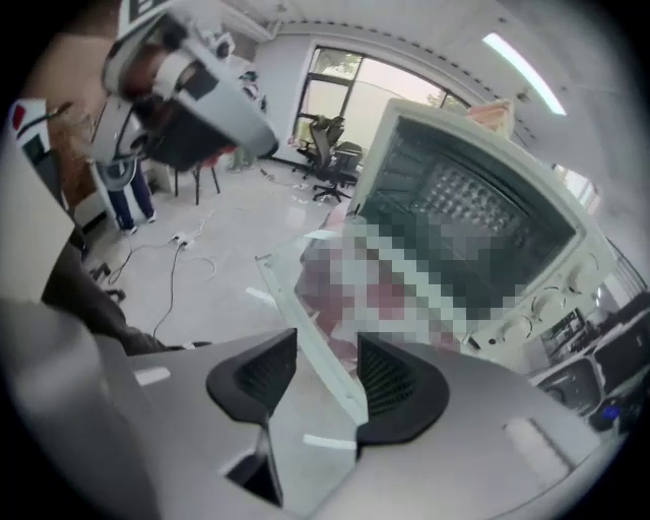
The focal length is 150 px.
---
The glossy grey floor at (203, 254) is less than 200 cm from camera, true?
Yes.
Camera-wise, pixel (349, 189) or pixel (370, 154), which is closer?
Pixel (370, 154).
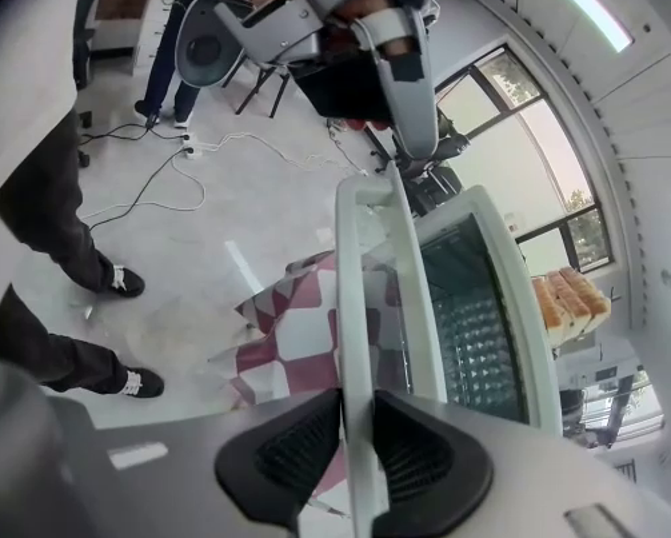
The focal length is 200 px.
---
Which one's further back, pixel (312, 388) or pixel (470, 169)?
Pixel (470, 169).
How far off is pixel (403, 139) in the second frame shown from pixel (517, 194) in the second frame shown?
332 cm.
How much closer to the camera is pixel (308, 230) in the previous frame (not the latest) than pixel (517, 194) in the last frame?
55 cm.
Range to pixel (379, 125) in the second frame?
15 cm.
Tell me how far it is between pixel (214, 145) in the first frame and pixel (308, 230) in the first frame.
147 cm.
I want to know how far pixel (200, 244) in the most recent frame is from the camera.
91 cm.
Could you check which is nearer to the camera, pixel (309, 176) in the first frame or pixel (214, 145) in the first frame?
Pixel (214, 145) in the first frame.
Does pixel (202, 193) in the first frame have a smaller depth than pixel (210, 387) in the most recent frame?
No.
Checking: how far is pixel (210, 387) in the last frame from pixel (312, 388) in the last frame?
74 cm.
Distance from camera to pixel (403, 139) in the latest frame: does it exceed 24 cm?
No.
